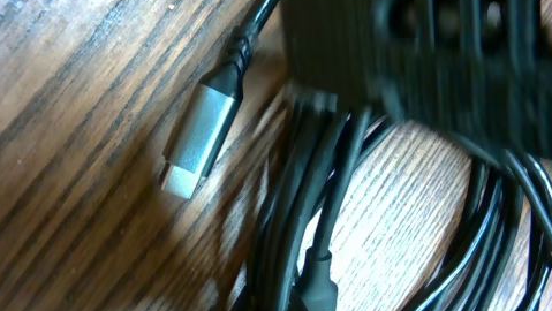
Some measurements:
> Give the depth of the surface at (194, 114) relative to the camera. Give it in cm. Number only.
9.3
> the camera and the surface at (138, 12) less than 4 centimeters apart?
no
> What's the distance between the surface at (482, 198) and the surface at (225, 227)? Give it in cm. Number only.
10.7
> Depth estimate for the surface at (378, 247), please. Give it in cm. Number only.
12.9
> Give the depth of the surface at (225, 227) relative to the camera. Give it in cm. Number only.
10.3
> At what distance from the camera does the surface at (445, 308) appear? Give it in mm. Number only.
149
